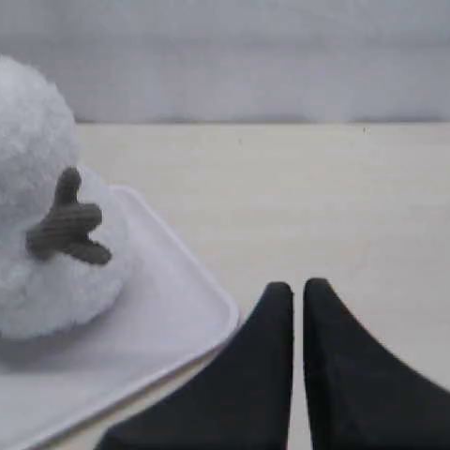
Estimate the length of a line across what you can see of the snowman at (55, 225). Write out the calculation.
Actual size: about 17.2 cm
Edge pixels: (55, 85), (55, 331)
Apparent size = 331 - 85 = 246 px
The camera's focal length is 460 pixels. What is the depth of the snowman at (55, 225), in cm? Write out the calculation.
Distance = focal length * actual size / apparent size = 460 * 17.2 / 246 = 32.2 cm
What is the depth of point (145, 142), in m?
0.63
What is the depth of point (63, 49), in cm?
62.3
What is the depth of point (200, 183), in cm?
54.5
